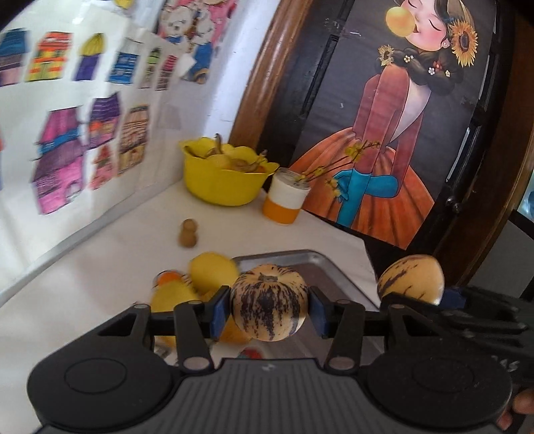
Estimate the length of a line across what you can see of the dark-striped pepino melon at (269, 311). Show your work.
Actual span ≈ 4.4 cm
Edges: (269, 264), (269, 341)
Span in the image = 341 − 264 = 77 px
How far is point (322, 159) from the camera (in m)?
0.805
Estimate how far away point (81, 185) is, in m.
0.228
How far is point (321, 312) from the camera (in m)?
0.106
